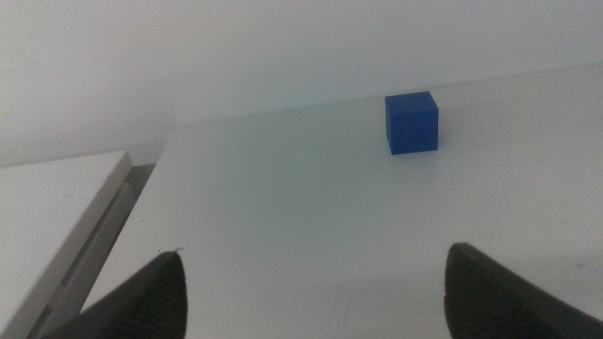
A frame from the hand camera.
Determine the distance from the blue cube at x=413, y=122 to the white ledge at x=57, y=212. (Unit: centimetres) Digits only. 40.5
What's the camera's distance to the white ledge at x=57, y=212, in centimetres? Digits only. 48.3
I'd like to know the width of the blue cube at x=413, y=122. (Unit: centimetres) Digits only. 5.2
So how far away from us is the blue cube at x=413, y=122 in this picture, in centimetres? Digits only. 44.6
